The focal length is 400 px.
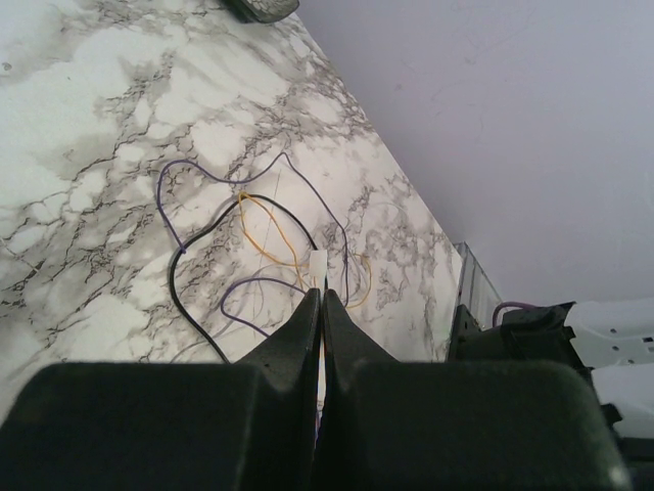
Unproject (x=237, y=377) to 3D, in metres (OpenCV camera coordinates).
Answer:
(-0.007, 0.011, 0.033)

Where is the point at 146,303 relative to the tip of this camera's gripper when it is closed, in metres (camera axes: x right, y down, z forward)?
(-0.097, 0.014, 0.079)

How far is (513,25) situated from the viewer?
62.0 centimetres

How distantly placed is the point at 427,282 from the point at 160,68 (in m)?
0.407

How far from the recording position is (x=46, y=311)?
0.189m

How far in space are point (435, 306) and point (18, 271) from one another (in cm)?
46.1

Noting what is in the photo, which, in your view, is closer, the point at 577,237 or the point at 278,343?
the point at 278,343

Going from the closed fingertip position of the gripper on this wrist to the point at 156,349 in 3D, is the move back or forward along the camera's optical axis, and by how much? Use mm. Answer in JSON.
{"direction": "forward", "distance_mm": 72}

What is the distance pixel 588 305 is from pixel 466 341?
0.478 feet

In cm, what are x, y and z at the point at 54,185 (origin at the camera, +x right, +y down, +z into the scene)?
(-15.1, -3.4, 21.9)

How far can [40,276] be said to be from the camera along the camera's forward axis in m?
0.193

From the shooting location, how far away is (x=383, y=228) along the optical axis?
0.524 metres

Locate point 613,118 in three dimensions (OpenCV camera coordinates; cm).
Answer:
(45.1, -20.2, 62.2)

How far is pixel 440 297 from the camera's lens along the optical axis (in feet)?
1.853

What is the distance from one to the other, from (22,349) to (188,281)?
0.317 feet

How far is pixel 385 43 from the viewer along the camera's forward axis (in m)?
0.695

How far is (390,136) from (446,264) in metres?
0.272

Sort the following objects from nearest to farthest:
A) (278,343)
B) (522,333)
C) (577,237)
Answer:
(278,343), (522,333), (577,237)

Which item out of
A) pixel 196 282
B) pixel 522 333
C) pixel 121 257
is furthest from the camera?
pixel 522 333

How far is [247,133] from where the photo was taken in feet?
1.267

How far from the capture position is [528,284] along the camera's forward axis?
2.578 ft

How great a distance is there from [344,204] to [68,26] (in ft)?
0.982

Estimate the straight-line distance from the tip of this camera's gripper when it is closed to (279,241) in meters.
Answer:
0.202

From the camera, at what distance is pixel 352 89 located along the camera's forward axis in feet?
2.443

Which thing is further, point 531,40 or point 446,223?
point 446,223

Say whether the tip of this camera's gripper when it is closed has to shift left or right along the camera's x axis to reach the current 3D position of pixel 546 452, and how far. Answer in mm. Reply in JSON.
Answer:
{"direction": "right", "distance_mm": 23}

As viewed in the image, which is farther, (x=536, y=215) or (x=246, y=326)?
(x=536, y=215)
